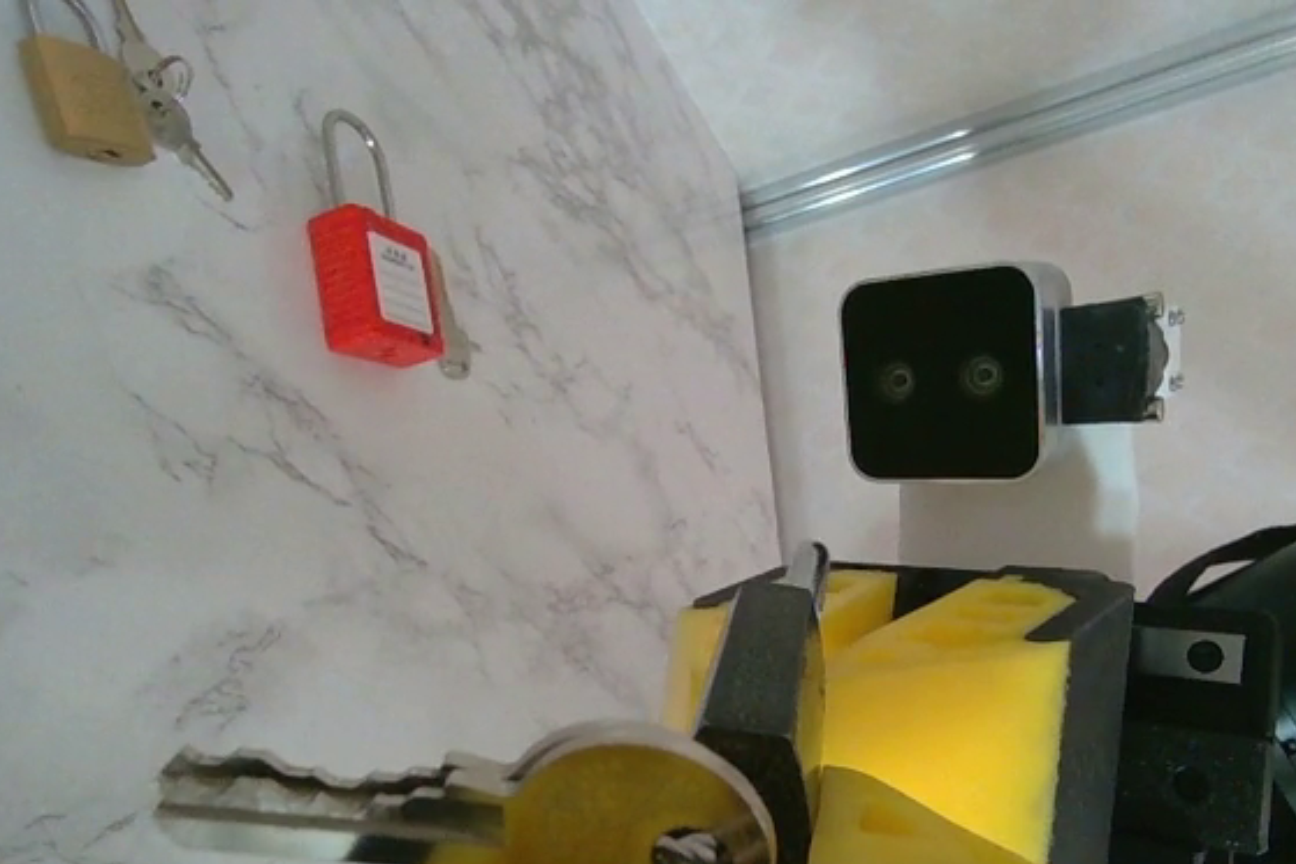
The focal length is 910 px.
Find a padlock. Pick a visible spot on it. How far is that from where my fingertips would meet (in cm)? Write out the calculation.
Where the fingertips would meet: pixel (734, 834), depth ≈ 9.5 cm
Padlock: pixel (374, 283), depth ≈ 29.5 cm
Forward = object depth - fingertip depth = 29.5 - 9.5 = 20.0 cm
Right of the fingertips ≈ -11.6 cm
Down from the fingertips ≈ -11.7 cm
Total distance = sqrt(forward^2 + right^2 + down^2) = sqrt(20.0^2 + (-11.6)^2 + (-11.7)^2) = 25.9 cm
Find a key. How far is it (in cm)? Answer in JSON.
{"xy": [559, 823], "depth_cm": 5.8}
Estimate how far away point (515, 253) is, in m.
0.430
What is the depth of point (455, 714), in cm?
32.4
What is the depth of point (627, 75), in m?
0.629
